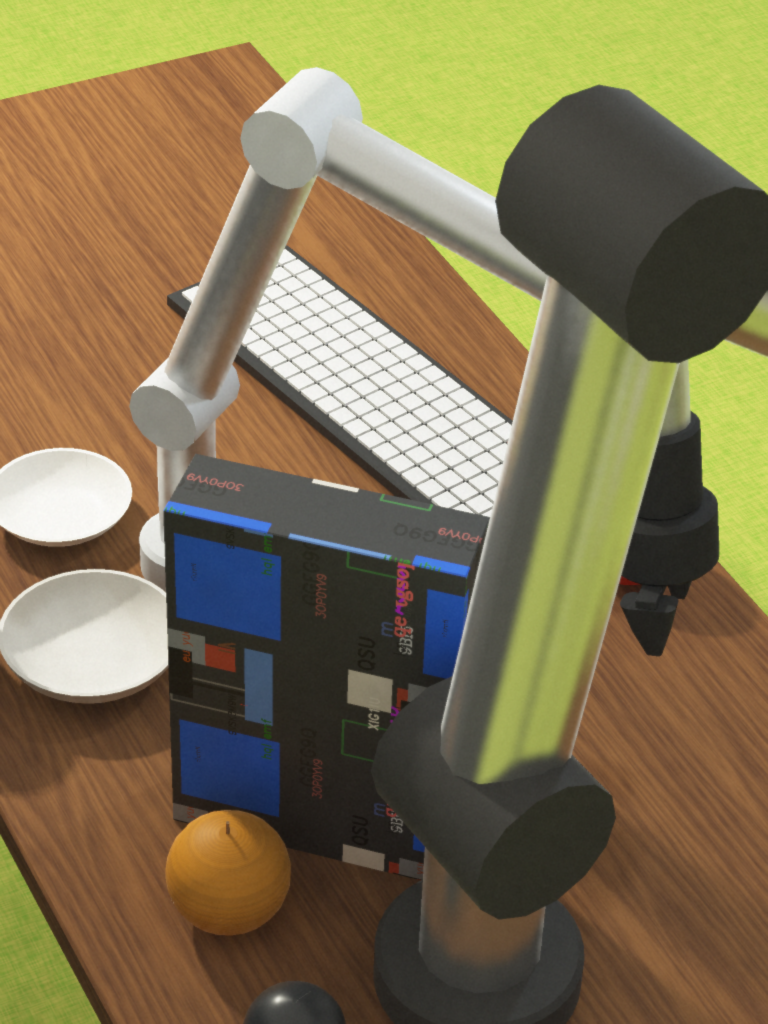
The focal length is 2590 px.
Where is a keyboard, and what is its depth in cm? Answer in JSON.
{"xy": [371, 390], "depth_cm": 214.3}
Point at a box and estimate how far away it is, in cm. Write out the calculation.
Location: (305, 648)
Edges: (167, 640), (425, 688)
Size in pixels = sqrt((425 - 167)^2 + (688 - 640)^2) = 262 px
Real size: about 17.3 cm
Distance from the camera = focal length * real size / size in pixels = 2590 * 17.3 / 262 = 171.0 cm
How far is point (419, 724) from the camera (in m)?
1.57
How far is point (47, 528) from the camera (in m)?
2.02
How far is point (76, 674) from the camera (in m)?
1.90
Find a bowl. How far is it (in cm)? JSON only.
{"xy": [87, 635], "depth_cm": 192.8}
